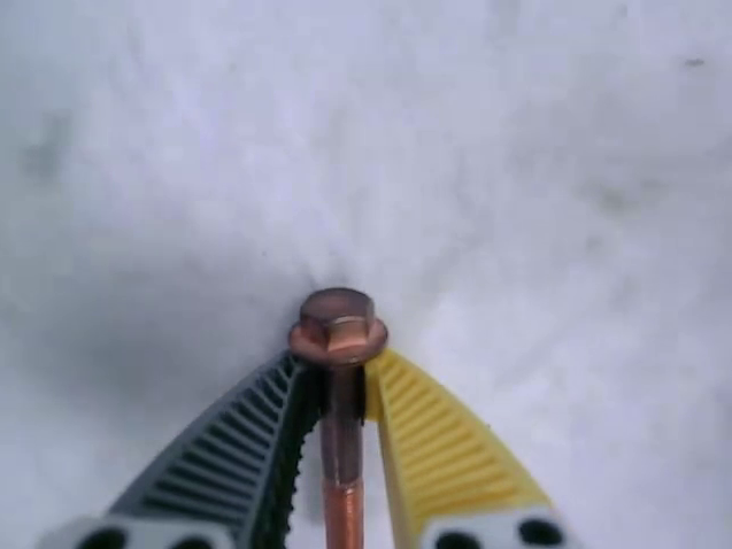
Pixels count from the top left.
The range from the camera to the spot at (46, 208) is 10.9 cm.
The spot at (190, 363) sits 12.4 cm from the camera.
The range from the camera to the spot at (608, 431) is 13.1 cm.
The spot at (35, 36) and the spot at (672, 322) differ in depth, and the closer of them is the spot at (35, 36).
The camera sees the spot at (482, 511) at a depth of 8.1 cm.
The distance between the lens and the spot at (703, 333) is 12.0 cm.
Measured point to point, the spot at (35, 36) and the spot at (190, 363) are 7.4 cm apart.
